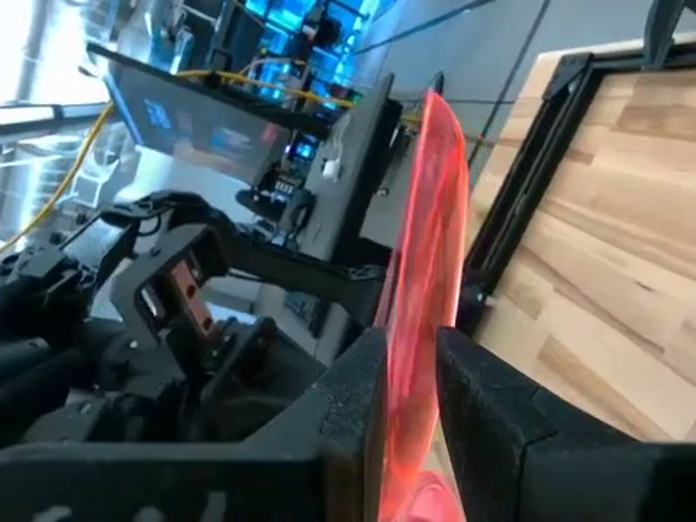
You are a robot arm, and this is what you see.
The distance from the camera to the spot at pixel <695, 367> comes out to 34.1 cm.
The distance from the camera to the spot at pixel <86, 427> is 20.5 cm.
Of the spot at pixel <508, 415> and the spot at pixel <176, 100>, the shallower in depth is the spot at pixel <508, 415>.
In camera coordinates, the spot at pixel <615, 239> has a depth of 45.4 cm.
The spot at pixel <303, 35> sits 466.7 cm from the camera.
The spot at pixel <34, 413> is at a depth of 23.4 cm.
